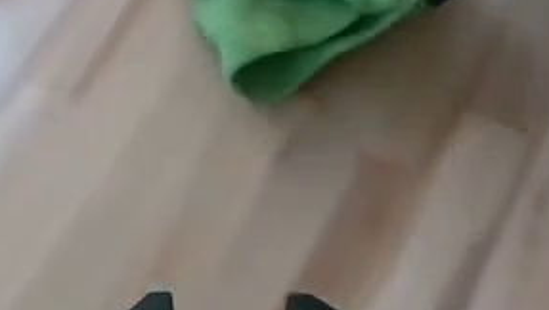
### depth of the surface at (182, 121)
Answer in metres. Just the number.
0.394

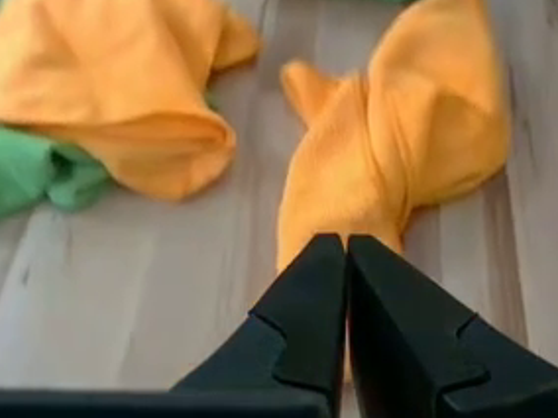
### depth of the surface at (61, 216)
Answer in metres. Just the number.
0.427

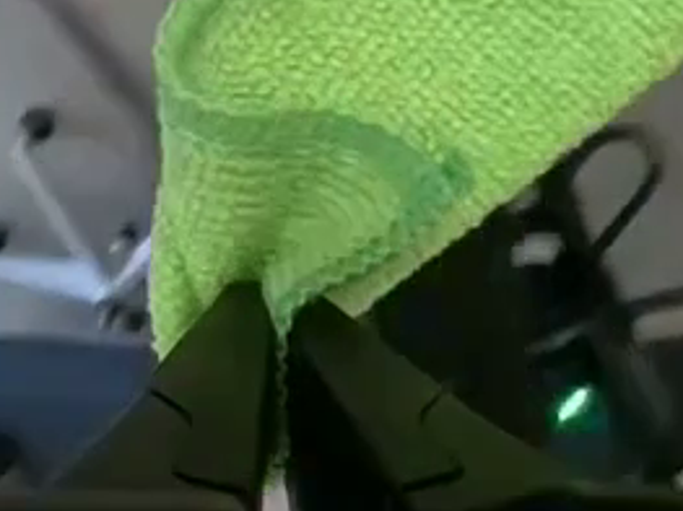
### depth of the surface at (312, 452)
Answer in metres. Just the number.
0.082

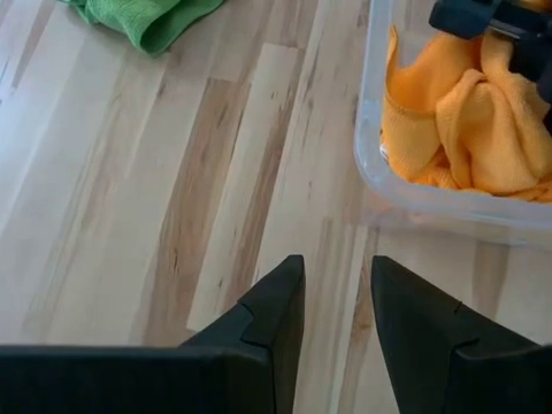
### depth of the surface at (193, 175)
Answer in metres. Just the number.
0.346

